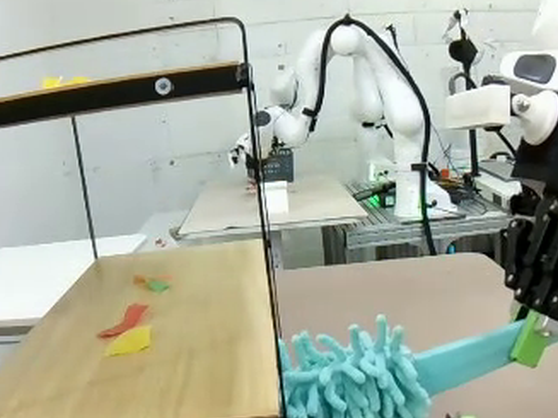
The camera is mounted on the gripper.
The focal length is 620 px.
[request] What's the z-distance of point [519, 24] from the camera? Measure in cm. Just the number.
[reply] 357.3
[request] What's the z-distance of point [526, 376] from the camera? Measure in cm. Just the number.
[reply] 64.2
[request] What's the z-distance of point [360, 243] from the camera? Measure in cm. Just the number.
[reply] 214.9
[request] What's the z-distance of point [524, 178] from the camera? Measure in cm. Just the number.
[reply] 40.9
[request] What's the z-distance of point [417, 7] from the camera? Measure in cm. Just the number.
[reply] 351.0
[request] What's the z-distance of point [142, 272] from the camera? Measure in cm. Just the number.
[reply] 60.8
